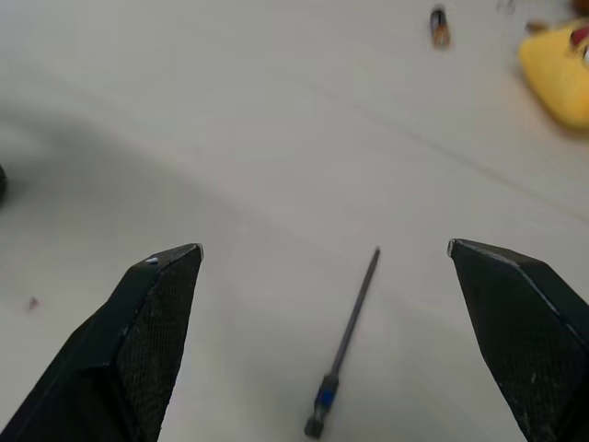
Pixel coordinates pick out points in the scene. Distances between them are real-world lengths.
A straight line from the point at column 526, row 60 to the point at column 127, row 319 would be 32.8 centimetres long.
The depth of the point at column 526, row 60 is 27.2 centimetres.
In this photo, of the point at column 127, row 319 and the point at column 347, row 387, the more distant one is the point at column 347, row 387.
